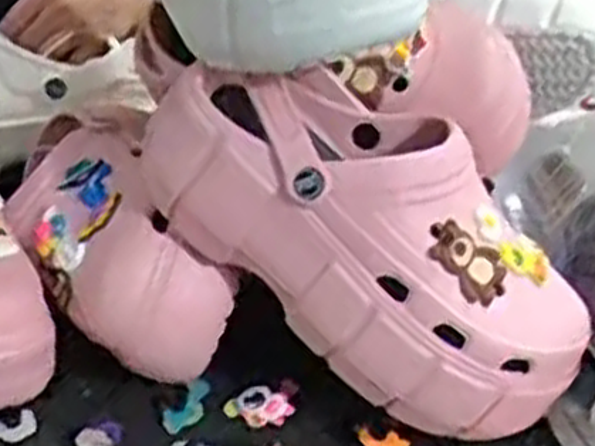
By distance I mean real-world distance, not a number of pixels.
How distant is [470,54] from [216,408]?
0.247m

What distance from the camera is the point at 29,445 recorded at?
1.784ft

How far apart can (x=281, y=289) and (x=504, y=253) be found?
0.118 m

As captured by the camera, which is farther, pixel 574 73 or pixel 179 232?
pixel 574 73

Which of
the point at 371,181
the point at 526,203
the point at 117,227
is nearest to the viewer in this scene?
the point at 371,181

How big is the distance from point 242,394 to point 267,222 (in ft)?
0.388

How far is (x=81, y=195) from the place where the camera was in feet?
1.945

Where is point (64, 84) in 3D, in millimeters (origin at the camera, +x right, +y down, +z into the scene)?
(-174, -104, 778)

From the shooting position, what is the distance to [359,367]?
511 mm

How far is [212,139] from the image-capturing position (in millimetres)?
510

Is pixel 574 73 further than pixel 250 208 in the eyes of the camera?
Yes

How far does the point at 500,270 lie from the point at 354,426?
116 millimetres

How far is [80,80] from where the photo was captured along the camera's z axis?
0.785m

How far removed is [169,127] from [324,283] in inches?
4.47

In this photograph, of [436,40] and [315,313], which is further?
[436,40]

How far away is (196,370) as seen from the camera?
56.9 cm

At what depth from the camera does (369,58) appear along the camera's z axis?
1.902 ft

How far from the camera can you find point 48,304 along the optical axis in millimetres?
580

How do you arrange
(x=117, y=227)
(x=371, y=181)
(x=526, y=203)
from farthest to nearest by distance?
1. (x=526, y=203)
2. (x=117, y=227)
3. (x=371, y=181)

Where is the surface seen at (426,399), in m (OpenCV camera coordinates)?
(0.065, 0.089, 0.507)

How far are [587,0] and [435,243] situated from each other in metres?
0.259

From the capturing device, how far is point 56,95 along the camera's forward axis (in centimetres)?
77.6

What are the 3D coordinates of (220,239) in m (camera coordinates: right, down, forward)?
(-0.039, 0.008, 0.529)
